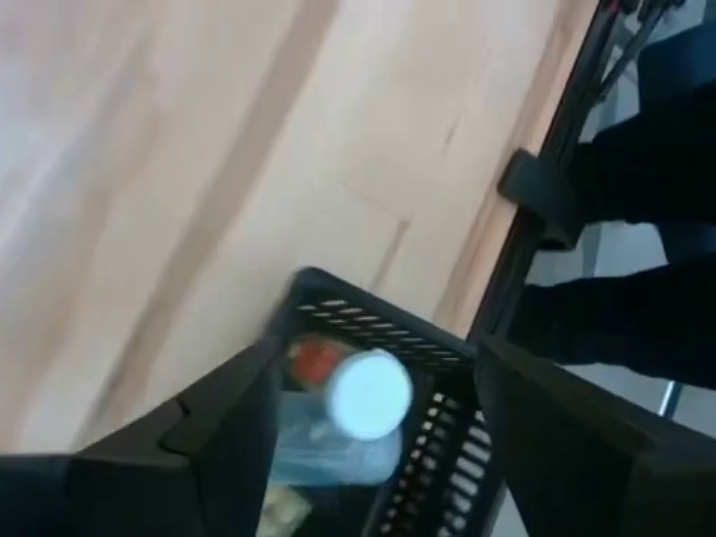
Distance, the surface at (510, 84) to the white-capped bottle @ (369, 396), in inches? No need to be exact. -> About 7 inches
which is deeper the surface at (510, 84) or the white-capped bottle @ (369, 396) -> The surface at (510, 84)
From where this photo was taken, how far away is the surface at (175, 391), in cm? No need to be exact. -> About 19 centimetres
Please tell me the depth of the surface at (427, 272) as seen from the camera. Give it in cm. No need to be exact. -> About 23 centimetres
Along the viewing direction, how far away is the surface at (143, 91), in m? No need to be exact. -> About 0.18 metres
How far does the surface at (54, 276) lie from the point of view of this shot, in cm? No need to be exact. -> About 17 centimetres
